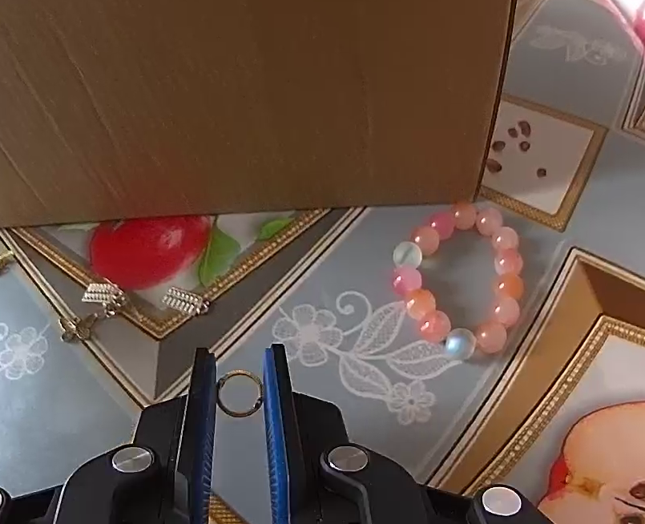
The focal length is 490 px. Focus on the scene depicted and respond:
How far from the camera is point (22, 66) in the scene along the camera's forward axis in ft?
0.40

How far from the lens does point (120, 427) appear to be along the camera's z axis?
141 mm

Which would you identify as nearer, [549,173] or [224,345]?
[224,345]

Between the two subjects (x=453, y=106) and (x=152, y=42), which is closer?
(x=152, y=42)

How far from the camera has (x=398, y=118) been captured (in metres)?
0.15

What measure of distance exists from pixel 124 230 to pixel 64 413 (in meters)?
0.08

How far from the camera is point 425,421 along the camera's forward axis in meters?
0.14

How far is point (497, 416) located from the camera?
0.14m

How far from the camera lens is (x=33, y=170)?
0.16 meters

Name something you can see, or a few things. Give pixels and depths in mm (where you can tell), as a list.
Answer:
- open cardboard box (194,80): 134 mm
- patterned tablecloth (34,401): 146 mm
- pink bead bracelet (462,280)

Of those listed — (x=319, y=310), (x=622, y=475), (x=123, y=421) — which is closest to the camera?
(x=622, y=475)

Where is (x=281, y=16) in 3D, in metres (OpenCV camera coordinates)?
(-0.009, -0.064, 0.117)

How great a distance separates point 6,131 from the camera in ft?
0.47

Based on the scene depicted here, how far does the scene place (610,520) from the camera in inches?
4.31

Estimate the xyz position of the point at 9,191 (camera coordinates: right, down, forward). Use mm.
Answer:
(-128, -29, 172)

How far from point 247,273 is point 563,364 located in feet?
0.37

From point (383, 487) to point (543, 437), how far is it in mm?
81

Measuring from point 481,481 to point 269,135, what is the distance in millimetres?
124
